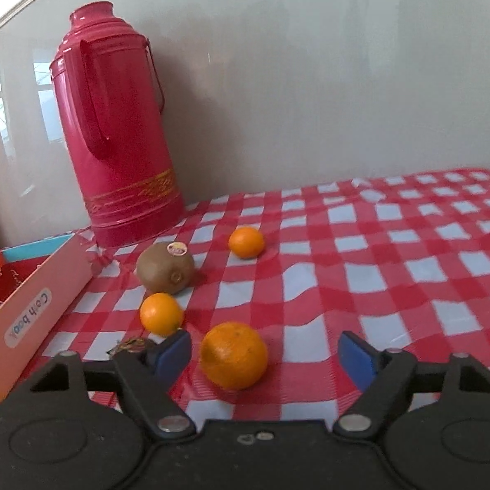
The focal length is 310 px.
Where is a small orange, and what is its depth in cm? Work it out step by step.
Pixel: (247, 240)
Edges: (234, 231), (260, 253)
Size in pixels = √((260 − 234)² + (253 − 231)²) = 34 px
True size ≈ 3.4 cm
Distance = focal length × true size / size in pixels = 310 × 3.4 / 34 = 31.0 cm
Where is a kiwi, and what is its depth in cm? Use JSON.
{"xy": [166, 266], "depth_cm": 26.0}
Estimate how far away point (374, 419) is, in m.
0.057
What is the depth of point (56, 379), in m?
0.072
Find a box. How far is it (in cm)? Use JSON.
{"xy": [5, 307], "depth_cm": 19.5}
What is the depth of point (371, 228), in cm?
32.6
